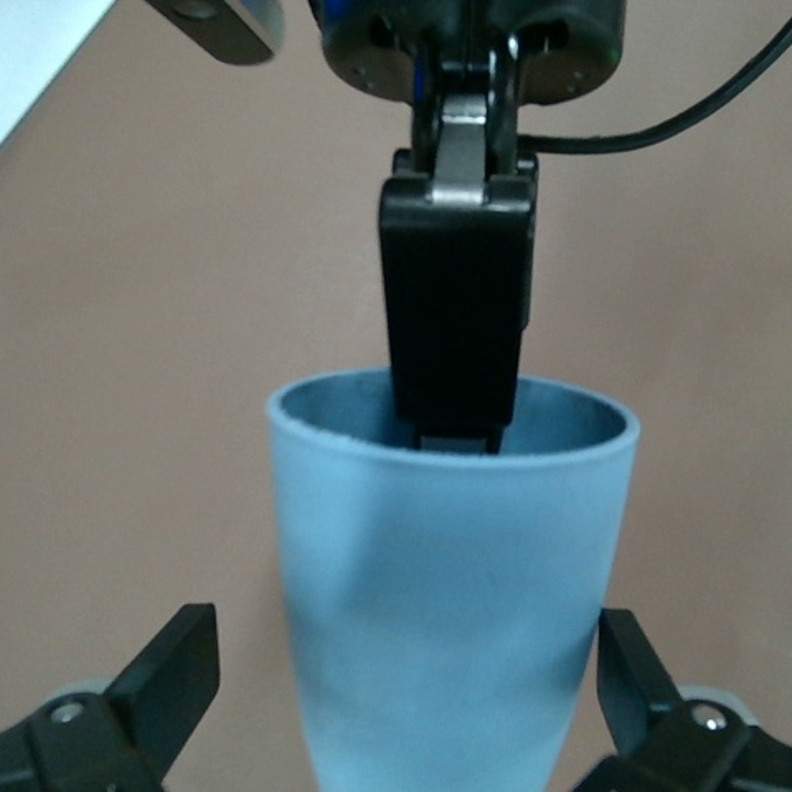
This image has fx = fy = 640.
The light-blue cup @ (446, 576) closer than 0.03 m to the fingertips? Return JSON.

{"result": false}

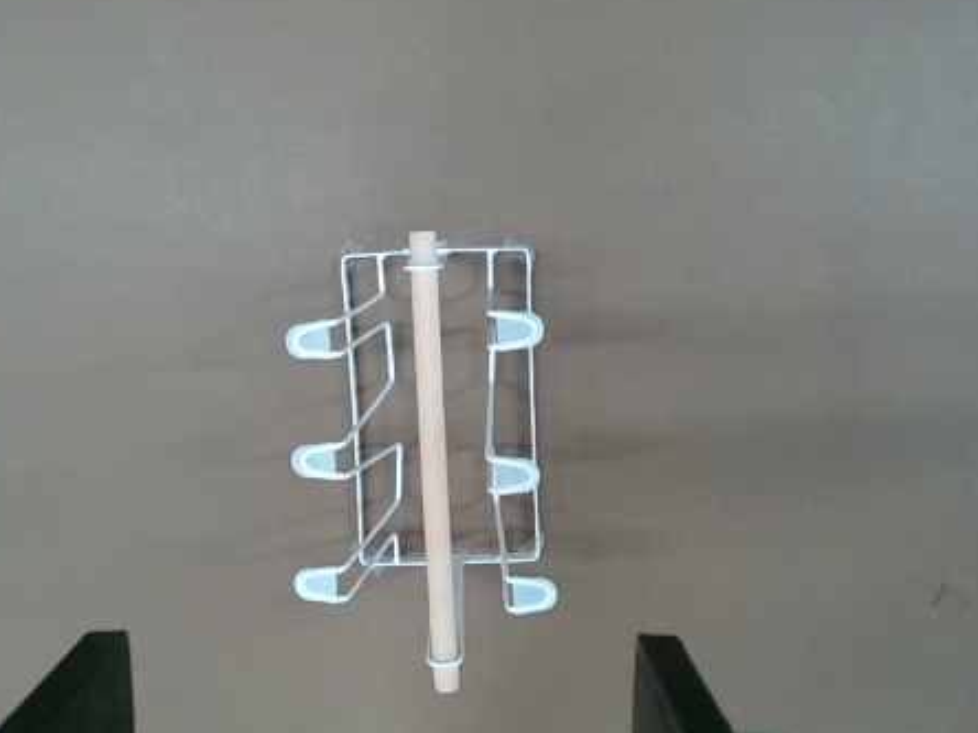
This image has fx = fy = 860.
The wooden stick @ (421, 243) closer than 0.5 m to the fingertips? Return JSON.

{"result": true}

